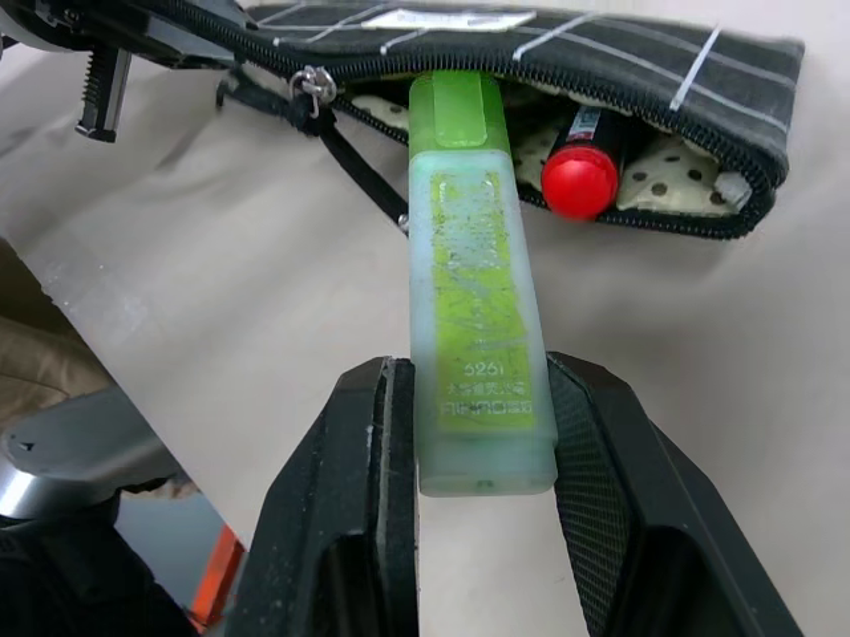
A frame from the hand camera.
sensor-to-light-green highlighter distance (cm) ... 10
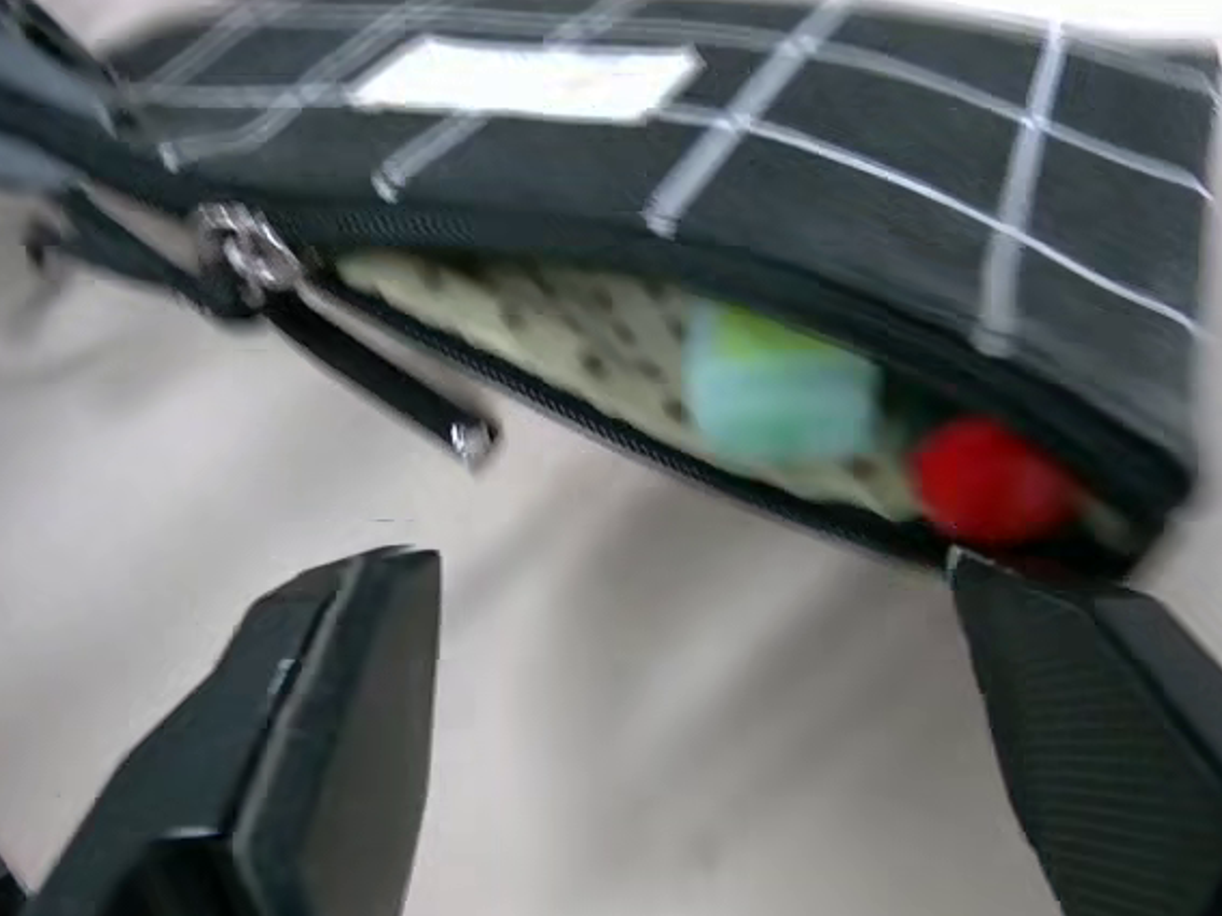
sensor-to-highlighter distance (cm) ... 11
